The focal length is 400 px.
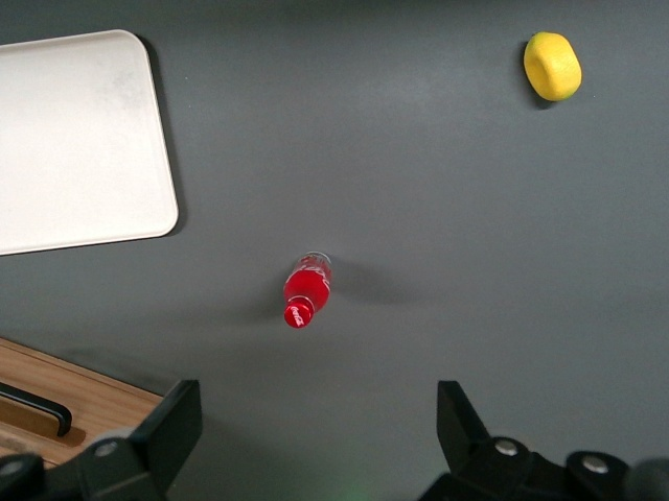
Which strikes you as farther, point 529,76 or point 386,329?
point 386,329

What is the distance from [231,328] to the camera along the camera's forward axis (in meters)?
0.592

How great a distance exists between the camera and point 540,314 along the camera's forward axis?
581 mm

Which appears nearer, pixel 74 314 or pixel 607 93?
pixel 607 93

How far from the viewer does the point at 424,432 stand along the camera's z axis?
0.621 meters

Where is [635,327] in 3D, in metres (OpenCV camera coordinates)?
(0.433, 0.112, 0.584)

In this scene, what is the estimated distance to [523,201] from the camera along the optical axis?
0.549 meters

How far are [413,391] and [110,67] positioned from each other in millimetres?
618

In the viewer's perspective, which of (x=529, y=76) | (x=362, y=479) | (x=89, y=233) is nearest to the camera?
(x=529, y=76)

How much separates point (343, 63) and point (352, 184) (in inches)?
6.10

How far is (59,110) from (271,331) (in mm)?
416

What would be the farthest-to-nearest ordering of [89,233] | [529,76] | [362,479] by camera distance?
1. [362,479]
2. [89,233]
3. [529,76]

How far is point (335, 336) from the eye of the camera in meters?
0.592

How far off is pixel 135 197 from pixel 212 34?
9.46 inches

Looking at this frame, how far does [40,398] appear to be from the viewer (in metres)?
0.499

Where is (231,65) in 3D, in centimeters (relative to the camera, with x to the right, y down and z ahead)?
(-13.9, -24.1, 51.7)

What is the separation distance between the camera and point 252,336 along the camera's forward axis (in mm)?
594

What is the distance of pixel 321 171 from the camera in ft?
1.783

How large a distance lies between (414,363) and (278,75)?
446 millimetres

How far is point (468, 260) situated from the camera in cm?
56.6

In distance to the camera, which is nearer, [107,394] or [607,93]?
[607,93]

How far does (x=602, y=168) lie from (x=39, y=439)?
31.07 inches

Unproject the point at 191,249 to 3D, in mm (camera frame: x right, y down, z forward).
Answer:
(-208, -2, 569)
